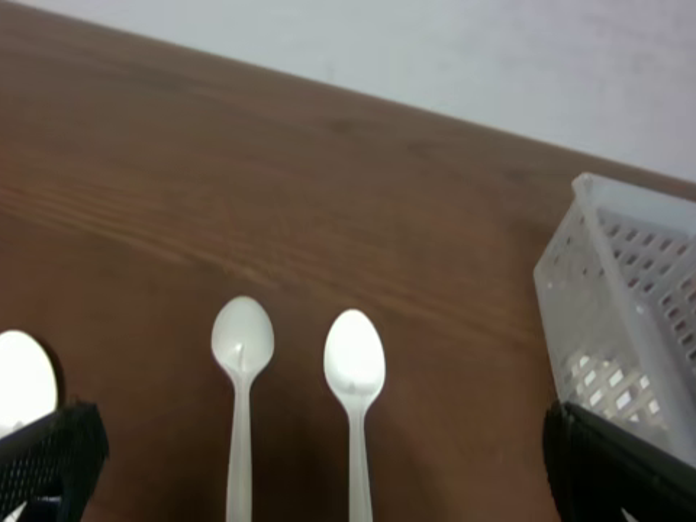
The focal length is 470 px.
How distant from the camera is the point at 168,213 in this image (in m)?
0.351

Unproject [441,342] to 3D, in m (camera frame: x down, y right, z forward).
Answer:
(0.056, 0.063, 0.324)

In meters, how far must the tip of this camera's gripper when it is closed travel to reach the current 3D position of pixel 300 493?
0.159

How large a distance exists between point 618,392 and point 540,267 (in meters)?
0.154

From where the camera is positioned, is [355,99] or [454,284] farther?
[355,99]

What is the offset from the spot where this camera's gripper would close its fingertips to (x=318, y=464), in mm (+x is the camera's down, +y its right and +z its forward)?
(72, -8, 148)

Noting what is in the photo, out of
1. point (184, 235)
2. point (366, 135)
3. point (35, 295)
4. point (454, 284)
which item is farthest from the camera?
point (366, 135)

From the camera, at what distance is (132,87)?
474 millimetres

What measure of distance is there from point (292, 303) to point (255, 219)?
89 millimetres

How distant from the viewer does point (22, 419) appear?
0.698 ft

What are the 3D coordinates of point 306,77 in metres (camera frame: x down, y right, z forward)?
(-0.223, -0.051, 0.570)

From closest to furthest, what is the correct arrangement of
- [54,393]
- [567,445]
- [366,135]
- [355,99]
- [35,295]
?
1. [567,445]
2. [54,393]
3. [35,295]
4. [366,135]
5. [355,99]

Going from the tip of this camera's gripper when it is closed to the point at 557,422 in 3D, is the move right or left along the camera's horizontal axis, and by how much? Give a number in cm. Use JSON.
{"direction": "right", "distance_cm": 4.7}

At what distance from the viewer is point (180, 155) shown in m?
0.408

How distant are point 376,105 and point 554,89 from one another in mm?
204

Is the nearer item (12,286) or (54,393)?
(54,393)

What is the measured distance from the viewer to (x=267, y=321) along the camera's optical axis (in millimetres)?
297

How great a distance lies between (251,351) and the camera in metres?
0.272

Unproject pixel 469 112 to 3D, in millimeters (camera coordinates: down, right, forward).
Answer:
(-181, 146, 583)

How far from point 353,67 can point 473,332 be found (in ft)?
1.192

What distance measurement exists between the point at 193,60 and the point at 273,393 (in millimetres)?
447

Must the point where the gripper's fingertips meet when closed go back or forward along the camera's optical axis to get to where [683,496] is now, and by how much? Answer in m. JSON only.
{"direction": "back", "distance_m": 0.033}

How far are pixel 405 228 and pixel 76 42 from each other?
1.429 ft

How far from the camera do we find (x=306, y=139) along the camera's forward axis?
476 millimetres

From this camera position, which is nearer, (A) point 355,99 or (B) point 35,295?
(B) point 35,295

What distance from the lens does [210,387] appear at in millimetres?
259

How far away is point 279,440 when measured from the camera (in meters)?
0.247
